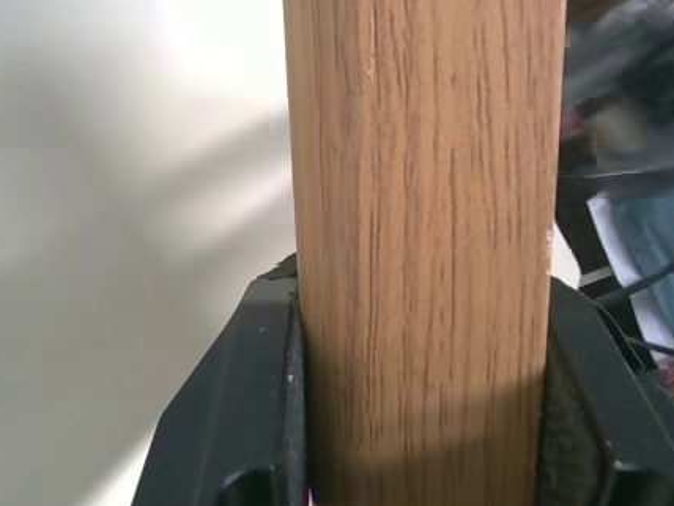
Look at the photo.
How far do you reckon the surface at <273, 372> is from the light-wood rail at <416, 226>? [metres] Round it. 0.02
Find the depth of the surface at <485, 320>. [metres] Round it. 0.07
